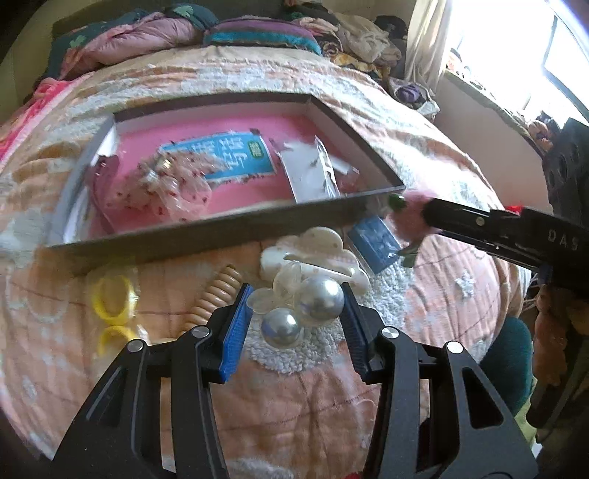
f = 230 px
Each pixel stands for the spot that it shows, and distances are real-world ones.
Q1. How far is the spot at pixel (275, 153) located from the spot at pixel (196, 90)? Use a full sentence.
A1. The straight-line distance between the spot at pixel (275, 153) and the spot at pixel (196, 90) is 27.7 cm.

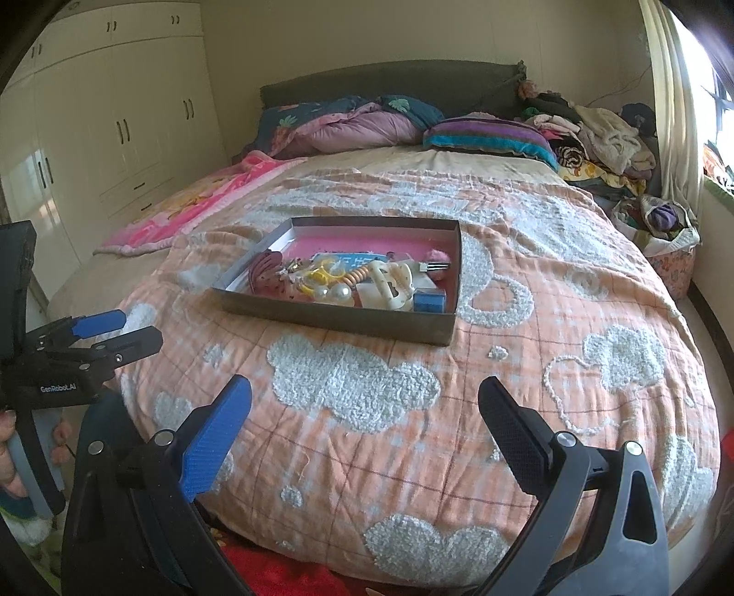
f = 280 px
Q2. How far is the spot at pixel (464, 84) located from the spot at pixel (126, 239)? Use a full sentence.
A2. The straight-line distance between the spot at pixel (464, 84) and the spot at pixel (126, 239) is 217.8 cm.

